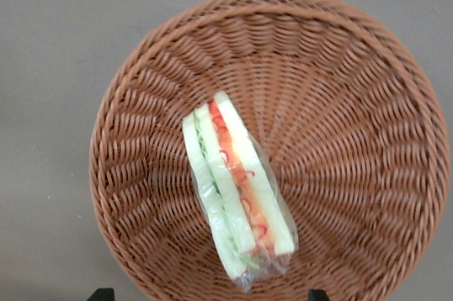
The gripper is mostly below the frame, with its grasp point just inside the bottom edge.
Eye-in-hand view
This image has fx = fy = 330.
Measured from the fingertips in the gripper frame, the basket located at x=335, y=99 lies ten centimetres right, eleven centimetres up and fourteen centimetres forward.
